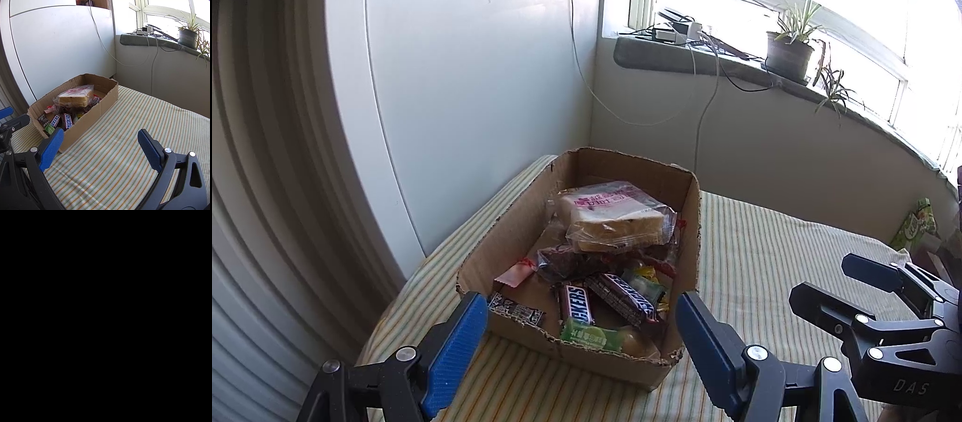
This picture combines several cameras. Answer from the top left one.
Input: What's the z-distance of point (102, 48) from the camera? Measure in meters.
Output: about 0.556 m
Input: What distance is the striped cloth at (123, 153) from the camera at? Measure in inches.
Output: about 8.0 in
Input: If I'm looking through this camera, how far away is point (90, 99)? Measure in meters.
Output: about 0.270 m
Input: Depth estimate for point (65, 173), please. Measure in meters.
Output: about 0.167 m
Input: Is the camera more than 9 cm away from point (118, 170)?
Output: yes
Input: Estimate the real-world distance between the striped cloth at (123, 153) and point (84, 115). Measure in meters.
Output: about 0.122 m
